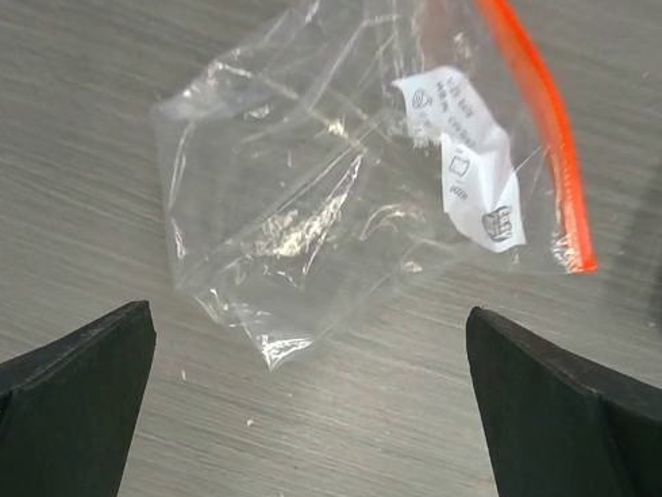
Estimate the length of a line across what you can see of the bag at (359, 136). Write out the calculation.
Real size ≈ 25.0 cm
Endpoints: (165, 196), (550, 78)
Size in the image = sqrt((550 - 165)^2 + (196 - 78)^2) = 403 px
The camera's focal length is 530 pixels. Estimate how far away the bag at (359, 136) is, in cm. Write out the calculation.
Depth = focal length * real size / size in the image = 530 * 25.0 / 403 = 32.9 cm
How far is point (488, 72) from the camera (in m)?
0.358
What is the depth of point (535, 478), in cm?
10.3
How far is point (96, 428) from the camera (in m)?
0.110
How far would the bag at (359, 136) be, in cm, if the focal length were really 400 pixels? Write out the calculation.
Depth = focal length * real size / size in the image = 400 * 25.0 / 403 = 24.8 cm
